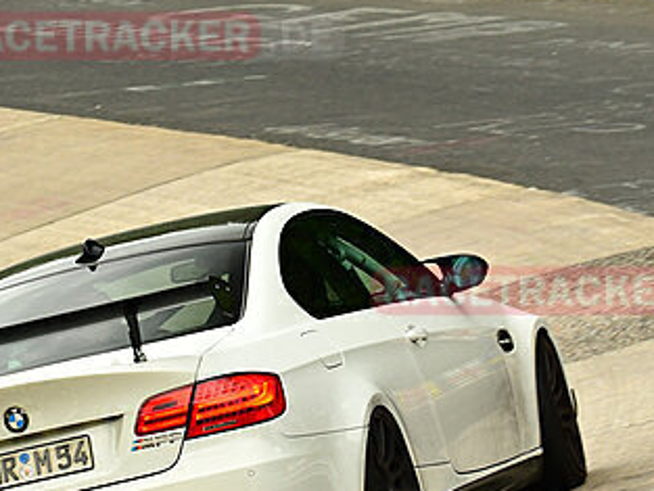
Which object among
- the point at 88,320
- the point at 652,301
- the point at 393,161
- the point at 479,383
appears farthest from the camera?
the point at 393,161

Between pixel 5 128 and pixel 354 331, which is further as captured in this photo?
pixel 5 128

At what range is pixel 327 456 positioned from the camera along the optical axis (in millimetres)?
16016

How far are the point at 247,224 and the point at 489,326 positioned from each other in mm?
1825

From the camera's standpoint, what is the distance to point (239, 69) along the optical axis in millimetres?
44483

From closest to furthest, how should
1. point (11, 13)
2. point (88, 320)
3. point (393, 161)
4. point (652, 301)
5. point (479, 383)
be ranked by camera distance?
1. point (88, 320)
2. point (479, 383)
3. point (652, 301)
4. point (393, 161)
5. point (11, 13)

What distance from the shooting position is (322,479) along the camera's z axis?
627 inches

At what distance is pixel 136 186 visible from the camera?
36988 millimetres

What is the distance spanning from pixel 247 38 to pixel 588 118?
9280 mm

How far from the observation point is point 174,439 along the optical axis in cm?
1573

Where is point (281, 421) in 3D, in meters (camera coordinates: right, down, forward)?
(-0.15, 0.59, 15.86)

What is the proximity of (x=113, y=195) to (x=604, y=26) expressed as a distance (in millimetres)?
9269

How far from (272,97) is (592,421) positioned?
704 inches

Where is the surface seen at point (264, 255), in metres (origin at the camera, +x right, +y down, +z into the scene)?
(-0.23, 0.04, 17.44)

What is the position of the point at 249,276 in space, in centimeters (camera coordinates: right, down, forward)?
(-28, 11, 1708)

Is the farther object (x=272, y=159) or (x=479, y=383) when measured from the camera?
(x=272, y=159)

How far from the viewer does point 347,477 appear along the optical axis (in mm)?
16127

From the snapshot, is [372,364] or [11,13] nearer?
[372,364]

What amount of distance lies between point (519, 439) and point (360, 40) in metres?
26.0

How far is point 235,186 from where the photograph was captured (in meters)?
36.3

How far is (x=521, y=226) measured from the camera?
32.9m

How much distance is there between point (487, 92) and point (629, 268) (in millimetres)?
10355

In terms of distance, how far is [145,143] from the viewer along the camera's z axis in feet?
130
